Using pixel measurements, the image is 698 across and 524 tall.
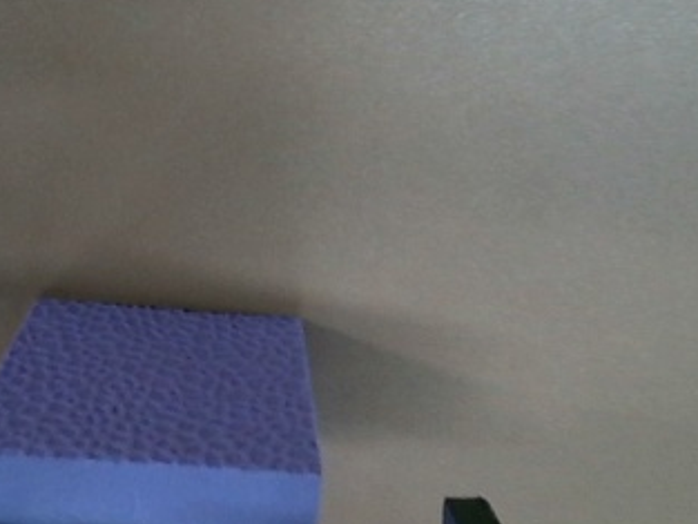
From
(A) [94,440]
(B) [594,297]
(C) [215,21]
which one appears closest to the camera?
(A) [94,440]

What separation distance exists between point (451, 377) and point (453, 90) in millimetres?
66

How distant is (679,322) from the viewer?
7.99 inches

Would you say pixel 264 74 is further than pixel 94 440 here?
Yes

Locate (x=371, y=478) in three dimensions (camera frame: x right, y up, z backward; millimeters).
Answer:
(5, -51, -211)

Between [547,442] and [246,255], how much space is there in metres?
0.084

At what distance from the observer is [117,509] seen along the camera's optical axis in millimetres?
139

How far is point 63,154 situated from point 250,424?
70 millimetres

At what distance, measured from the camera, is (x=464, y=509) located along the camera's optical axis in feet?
0.486

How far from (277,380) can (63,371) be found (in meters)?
0.041

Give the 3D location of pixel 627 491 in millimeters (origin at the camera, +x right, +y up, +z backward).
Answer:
(66, -54, -219)

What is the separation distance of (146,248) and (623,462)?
0.404 ft

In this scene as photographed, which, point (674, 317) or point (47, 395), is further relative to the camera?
point (674, 317)

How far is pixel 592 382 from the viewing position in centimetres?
20.7

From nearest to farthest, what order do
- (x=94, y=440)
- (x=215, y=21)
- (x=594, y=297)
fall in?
1. (x=94, y=440)
2. (x=215, y=21)
3. (x=594, y=297)

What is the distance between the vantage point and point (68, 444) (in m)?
0.139

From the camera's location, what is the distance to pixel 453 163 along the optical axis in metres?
0.184

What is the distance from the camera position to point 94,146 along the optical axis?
175mm

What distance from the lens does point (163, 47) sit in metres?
0.169

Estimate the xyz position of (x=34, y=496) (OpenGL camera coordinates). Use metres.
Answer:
(-0.051, -0.038, -0.137)

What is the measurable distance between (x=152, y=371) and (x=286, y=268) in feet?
0.129

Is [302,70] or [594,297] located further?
[594,297]

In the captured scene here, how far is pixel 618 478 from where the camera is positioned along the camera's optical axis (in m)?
0.217
